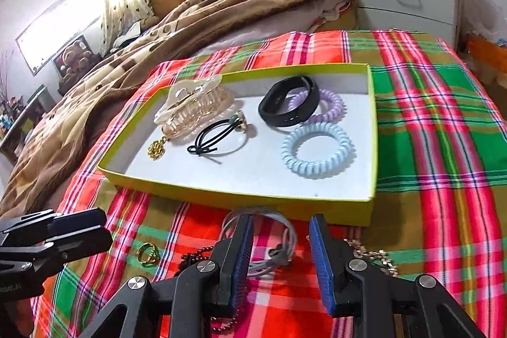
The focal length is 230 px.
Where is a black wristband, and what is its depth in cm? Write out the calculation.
Location: (273, 99)
Edges: (258, 113), (318, 91)
Apparent size = sqrt((318 - 258)^2 + (113 - 91)^2) = 64 px
Actual size: about 5.8 cm
Distance = focal length * actual size / apparent size = 230 * 5.8 / 64 = 20.8 cm
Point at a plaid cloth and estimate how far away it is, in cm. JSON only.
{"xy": [457, 210], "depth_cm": 12.7}
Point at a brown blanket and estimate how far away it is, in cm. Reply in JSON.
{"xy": [187, 35], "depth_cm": 54.0}
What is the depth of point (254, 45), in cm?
37.0
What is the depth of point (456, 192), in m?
0.13
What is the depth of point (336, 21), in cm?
73.7
